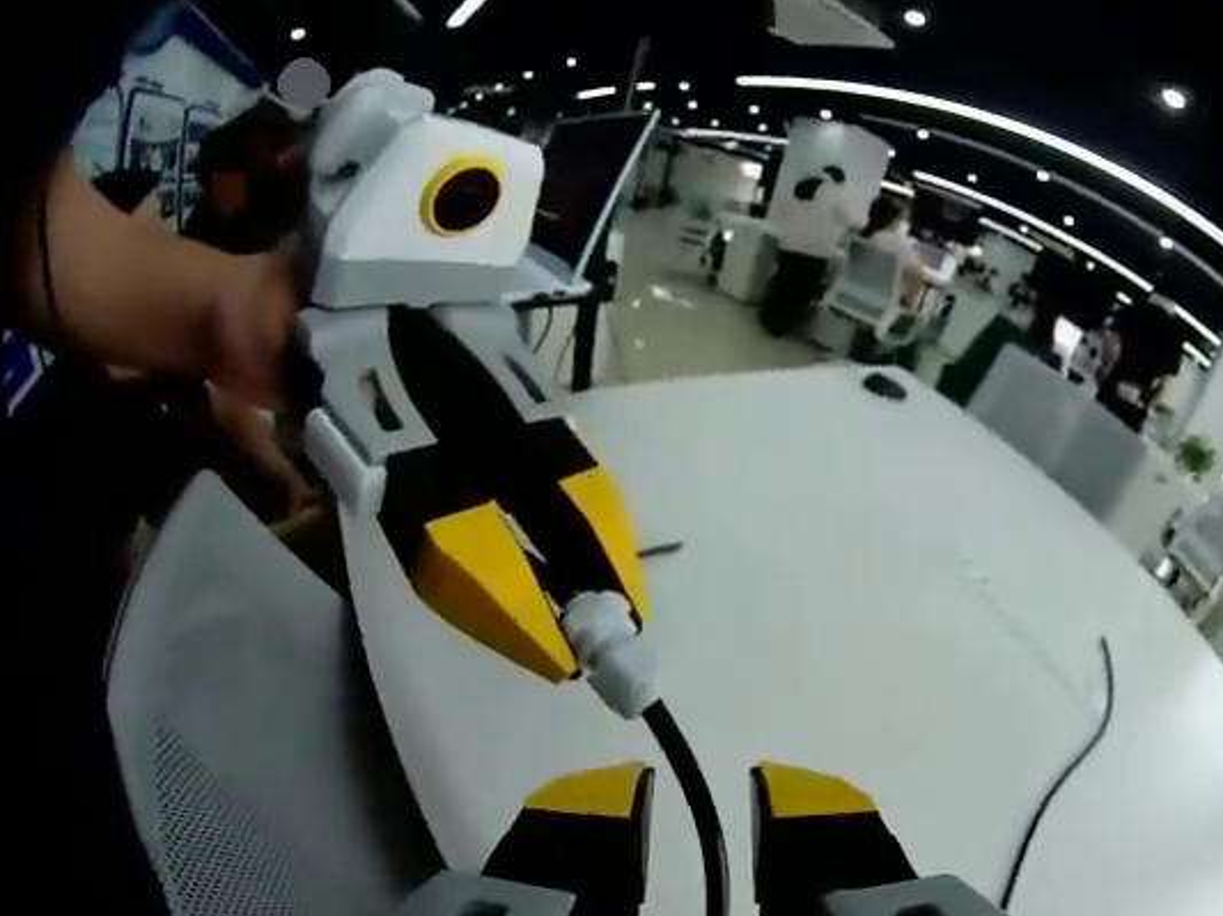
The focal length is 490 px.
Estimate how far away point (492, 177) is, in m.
0.112
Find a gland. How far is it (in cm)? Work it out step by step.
Pixel: (609, 641)
Opposite edges: (594, 594), (635, 718)
Size in pixels = √((635 - 594)² + (718 - 594)²) = 131 px
True size ≈ 3.1 cm
Depth = focal length × true size / size in pixels = 490 × 3.1 / 131 = 11.6 cm
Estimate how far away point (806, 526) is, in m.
0.515
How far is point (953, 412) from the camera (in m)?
0.964
